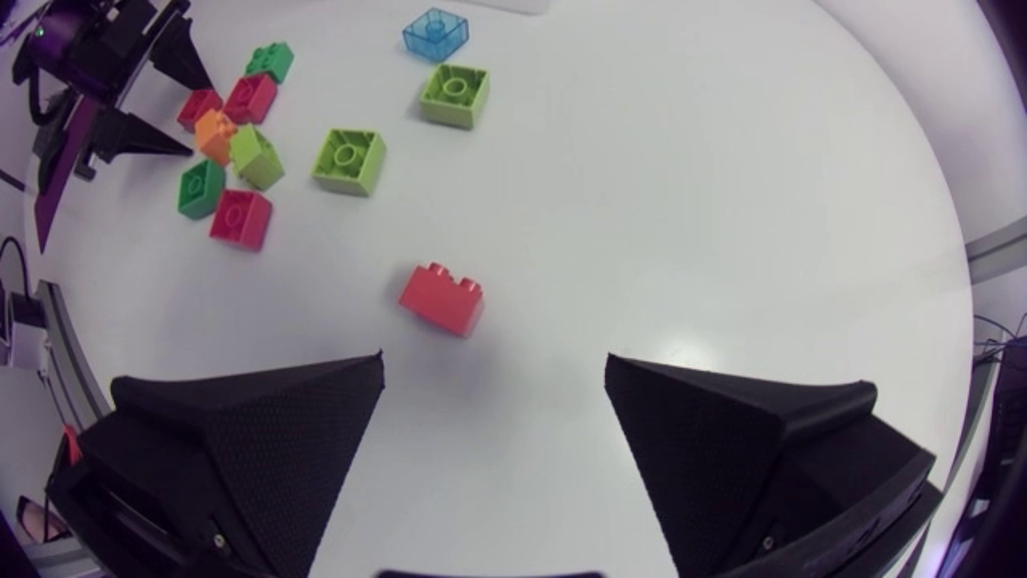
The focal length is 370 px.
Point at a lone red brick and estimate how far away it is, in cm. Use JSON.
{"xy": [442, 301], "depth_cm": 15.3}
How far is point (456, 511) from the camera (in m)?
0.159
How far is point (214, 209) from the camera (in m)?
0.193
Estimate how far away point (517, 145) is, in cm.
20.2
